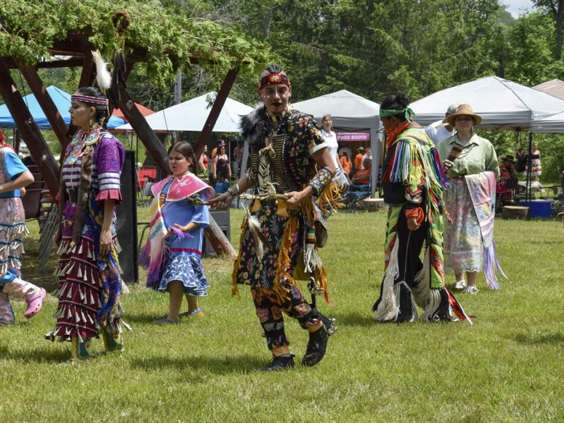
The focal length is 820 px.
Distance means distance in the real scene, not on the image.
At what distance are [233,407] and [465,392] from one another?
4.42 feet

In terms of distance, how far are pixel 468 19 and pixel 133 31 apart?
54.0 m

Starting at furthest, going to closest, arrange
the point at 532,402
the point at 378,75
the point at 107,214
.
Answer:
the point at 378,75, the point at 107,214, the point at 532,402

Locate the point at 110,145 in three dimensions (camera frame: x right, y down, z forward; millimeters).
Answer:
(-1111, -430, 5367)

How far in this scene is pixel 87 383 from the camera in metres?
4.98

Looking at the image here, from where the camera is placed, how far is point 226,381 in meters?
4.98

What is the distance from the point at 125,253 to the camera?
350 inches

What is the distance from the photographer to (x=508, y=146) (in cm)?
3344

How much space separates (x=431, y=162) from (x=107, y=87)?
2.64 metres

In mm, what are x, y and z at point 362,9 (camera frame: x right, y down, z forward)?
(4252, -10644, 43291)

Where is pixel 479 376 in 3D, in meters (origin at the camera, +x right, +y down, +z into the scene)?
(1.22, 1.02, 5.06)

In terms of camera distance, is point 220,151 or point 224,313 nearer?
point 224,313

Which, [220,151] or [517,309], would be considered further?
[220,151]

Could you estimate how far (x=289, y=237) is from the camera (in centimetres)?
503

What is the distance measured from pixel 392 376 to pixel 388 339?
1.09m

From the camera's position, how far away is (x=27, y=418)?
437 centimetres

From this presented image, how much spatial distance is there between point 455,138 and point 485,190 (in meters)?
0.60

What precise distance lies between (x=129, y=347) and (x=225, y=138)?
30779mm

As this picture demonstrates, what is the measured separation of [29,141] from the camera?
8.79m

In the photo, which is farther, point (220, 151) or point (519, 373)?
point (220, 151)

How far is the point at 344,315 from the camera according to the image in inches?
282

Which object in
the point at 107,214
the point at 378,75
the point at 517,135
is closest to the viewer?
the point at 107,214

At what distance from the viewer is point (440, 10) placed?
159 feet
